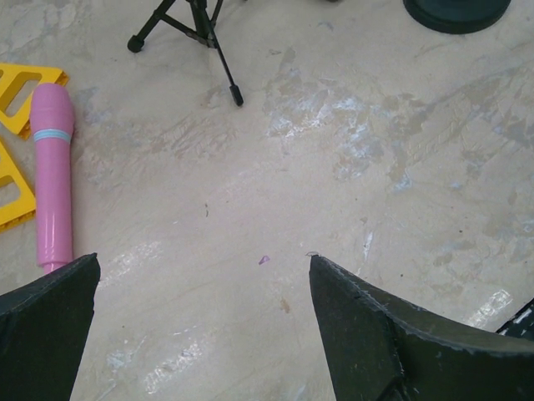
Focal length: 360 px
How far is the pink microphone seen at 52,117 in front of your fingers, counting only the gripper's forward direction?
0.241 m
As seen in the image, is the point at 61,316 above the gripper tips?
no
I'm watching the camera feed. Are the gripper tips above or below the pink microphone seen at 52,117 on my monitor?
below
